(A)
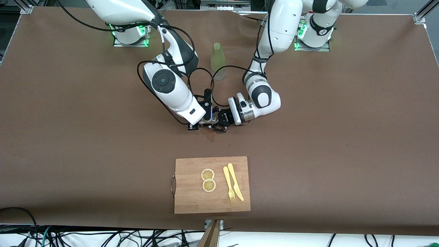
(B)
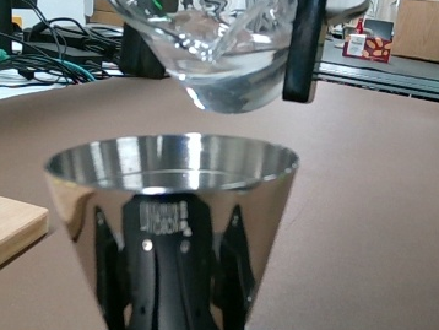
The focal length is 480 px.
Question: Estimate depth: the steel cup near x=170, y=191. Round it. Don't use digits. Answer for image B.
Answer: Eight centimetres

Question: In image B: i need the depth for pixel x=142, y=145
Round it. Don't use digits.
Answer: Thirteen centimetres

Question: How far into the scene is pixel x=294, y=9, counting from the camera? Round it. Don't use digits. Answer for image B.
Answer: Sixteen centimetres

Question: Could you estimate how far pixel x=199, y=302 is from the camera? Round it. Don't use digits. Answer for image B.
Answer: Eight centimetres

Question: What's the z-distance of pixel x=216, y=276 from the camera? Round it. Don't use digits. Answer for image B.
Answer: Eight centimetres

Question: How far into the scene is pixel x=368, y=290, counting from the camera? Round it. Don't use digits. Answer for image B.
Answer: Thirty-one centimetres

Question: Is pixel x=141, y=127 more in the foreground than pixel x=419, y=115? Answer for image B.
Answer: Yep

